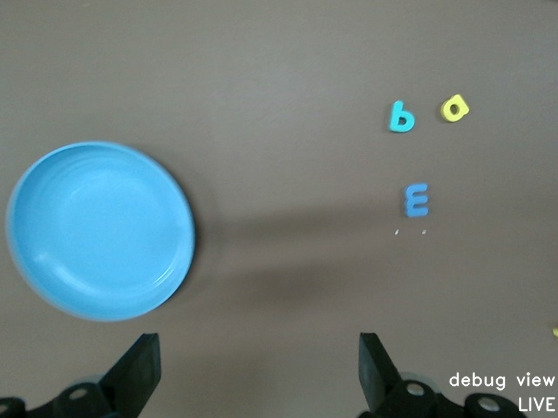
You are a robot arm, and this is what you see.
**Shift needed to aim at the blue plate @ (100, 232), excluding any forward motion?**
19.5 centimetres to the left and 2.1 centimetres up

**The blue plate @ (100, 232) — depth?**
38.0 centimetres

